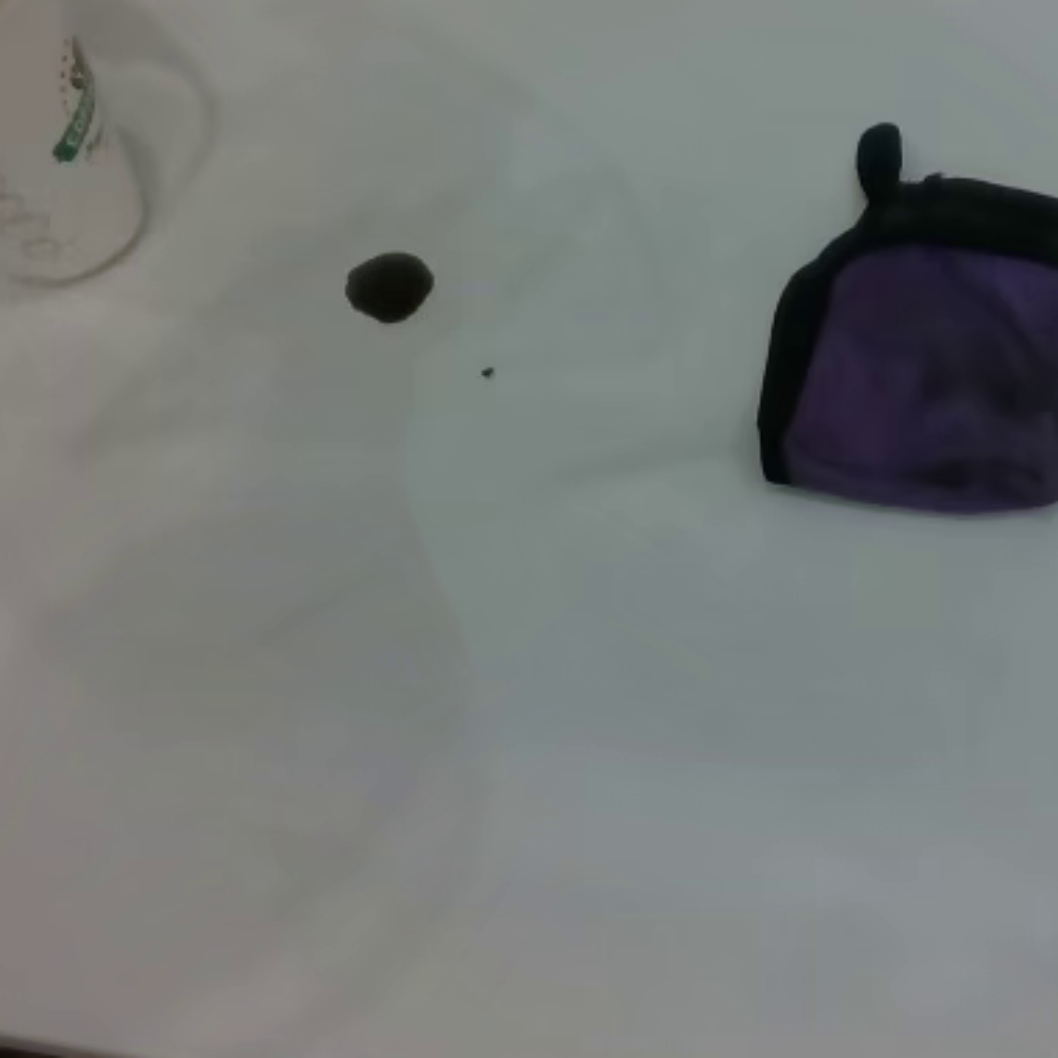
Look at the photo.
<question>Out of the rag and the stain, which is larger in reality?</question>
<answer>The rag</answer>
<question>Which way, left or right, should the rag be dragged across the image to reach the stain?</question>
<answer>Left</answer>
